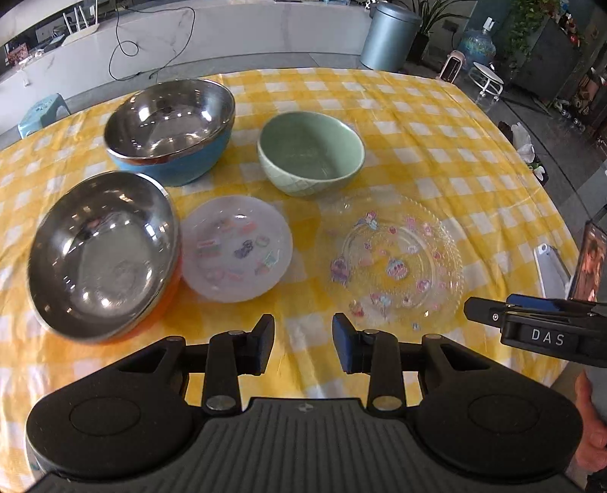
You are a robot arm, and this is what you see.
How big is the depth gap between the point at 489,98 and the point at 226,481? No need to be exact.
=> Approximately 1487 millimetres
Is it the point at 148,77 or the point at 367,465 that's closer to the camera?
=> The point at 367,465
If you measured straight from the point at 489,98 to the point at 444,45 with a ruler, what would you get? No need to be exact.
=> Approximately 589 millimetres
What's the z-distance of the point at 79,259 from the camera? No need to be exact.
=> Approximately 167 millimetres
